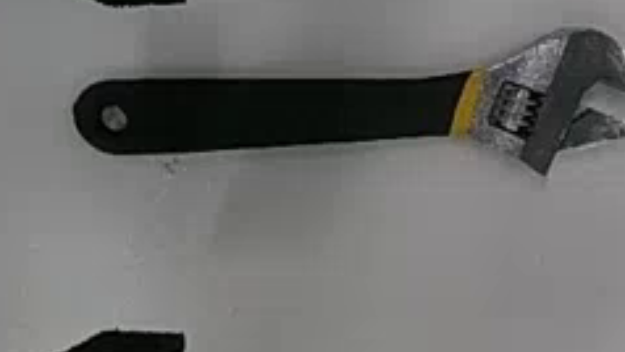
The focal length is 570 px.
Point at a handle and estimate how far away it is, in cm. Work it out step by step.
Position in the image: (143, 116)
Edge pixels: (77, 118), (452, 112)
Span in pixels = √((452 - 77)² + (118 - 112)²) = 375 px
Actual span ≈ 12.7 cm
Distance = focal length × actual span / span in pixels = 570 × 12.7 / 375 = 19.3 cm
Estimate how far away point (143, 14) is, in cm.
19.1
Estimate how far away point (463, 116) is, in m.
0.193
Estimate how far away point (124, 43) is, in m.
0.193
